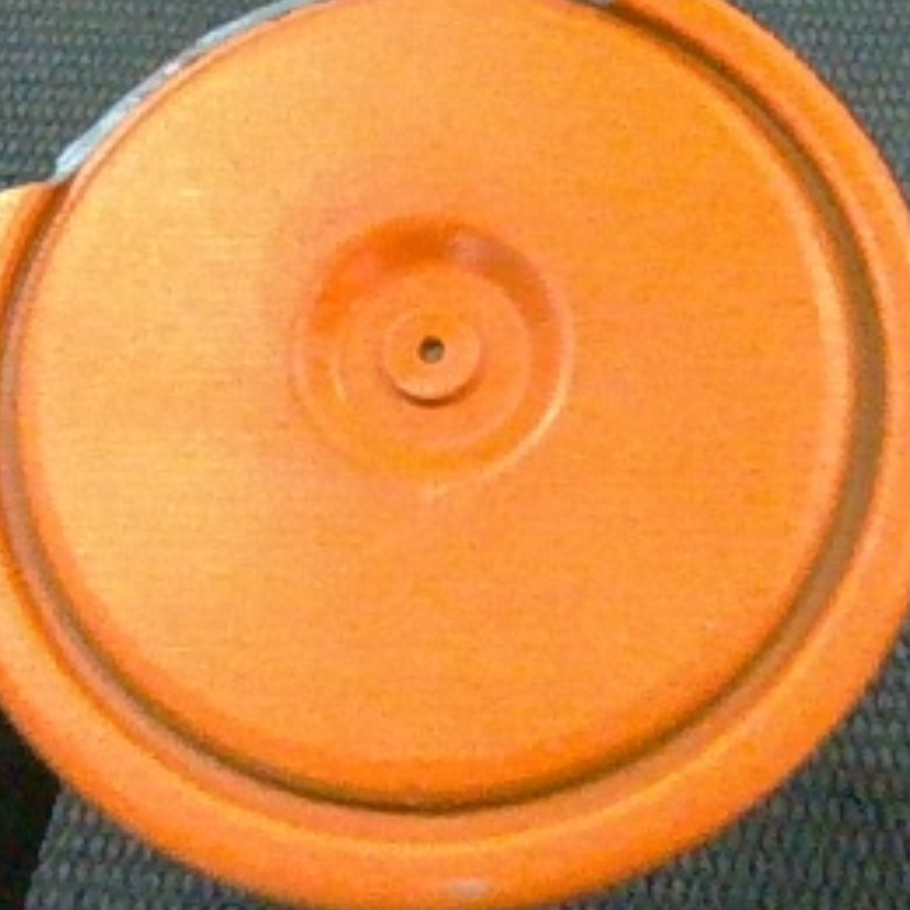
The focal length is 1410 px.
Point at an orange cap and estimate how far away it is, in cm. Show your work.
Location: (446, 519)
Edges: (36, 749), (867, 136)
Size in pixels = √((867 - 36)² + (749 - 136)²) = 1033 px
Actual size ≈ 5.1 cm
Depth = focal length × actual size / size in pixels = 1410 × 5.1 / 1033 = 7.0 cm
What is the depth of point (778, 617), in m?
0.066
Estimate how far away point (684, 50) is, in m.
0.075
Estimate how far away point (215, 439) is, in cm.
7.0
